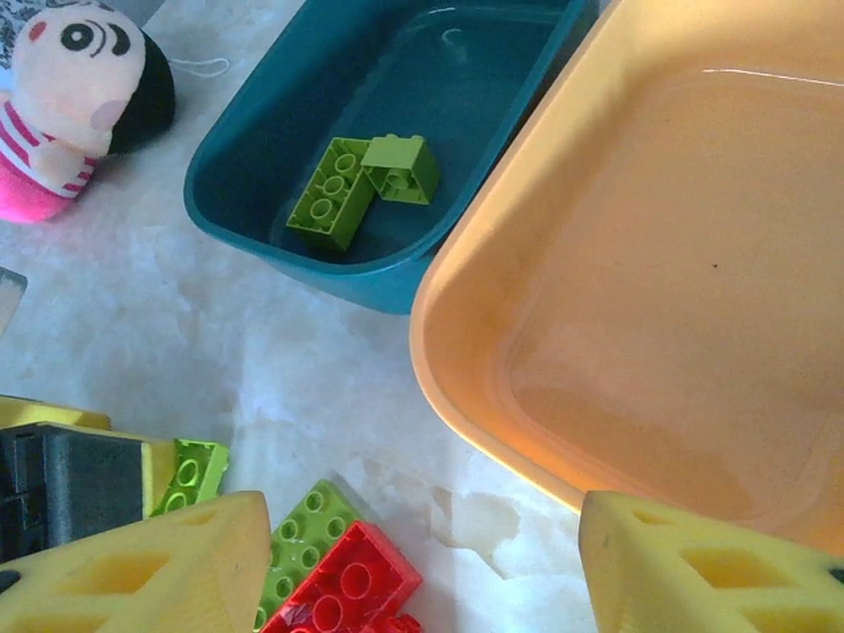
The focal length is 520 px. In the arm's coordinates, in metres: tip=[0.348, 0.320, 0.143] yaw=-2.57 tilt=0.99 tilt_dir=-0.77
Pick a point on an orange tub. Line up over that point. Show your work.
Orange tub: at (628, 326)
Spot straight below the gripper: (535, 562)
Error right in the image ≈ 0.050 m
Error up in the image ≈ 0.091 m
Image right, in the arm's axes = (cos(yaw), sin(yaw)) = (cos(-2.57), sin(-2.57)) = (-0.841, -0.541)
Image up, in the arm's axes = (-sin(yaw), cos(yaw)) = (0.541, -0.841)
Move = error right * image right + error up * image up = 0.050 * (-0.841, -0.541) + 0.091 * (0.541, -0.841) = (0.007, -0.104) m
Target = tip + move = (0.348, 0.320) + (0.007, -0.104) = (0.355, 0.216) m
Distance to move = sqrt(0.007^2 + (-0.104)^2) = 0.104 m
Lined up already (within 0.02 m)? 0.104 >= 0.02, so no
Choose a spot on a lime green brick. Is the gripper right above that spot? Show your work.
Lime green brick: at (203, 460)
Spot straight below the gripper: (535, 562)
Error right in the image ≈ -0.154 m
Error up in the image ≈ 0.048 m
Image right, in the arm's axes = (cos(yaw), sin(yaw)) = (cos(-2.57), sin(-2.57)) = (-0.841, -0.541)
Image up, in the arm's axes = (-sin(yaw), cos(yaw)) = (0.541, -0.841)
Move = error right * image right + error up * image up = -0.154 * (-0.841, -0.541) + 0.048 * (0.541, -0.841) = (0.155, 0.043) m
Target = tip + move = (0.348, 0.320) + (0.155, 0.043) = (0.503, 0.363) m
Distance to move = sqrt(0.155^2 + 0.043^2) = 0.161 m
Lined up (within 0.02 m)? 0.161 >= 0.02, so no
